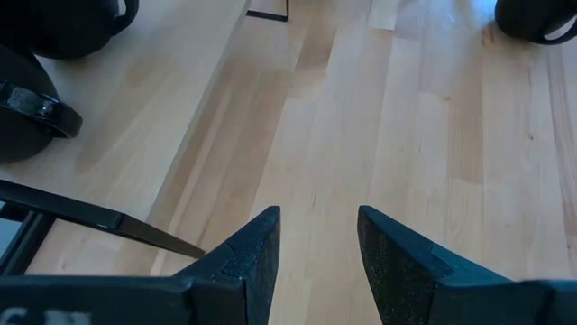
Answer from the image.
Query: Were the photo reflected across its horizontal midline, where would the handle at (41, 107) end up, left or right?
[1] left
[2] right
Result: 1
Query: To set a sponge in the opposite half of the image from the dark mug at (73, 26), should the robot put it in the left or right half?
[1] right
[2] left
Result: 1
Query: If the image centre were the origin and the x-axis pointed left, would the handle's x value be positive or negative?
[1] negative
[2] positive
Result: 2
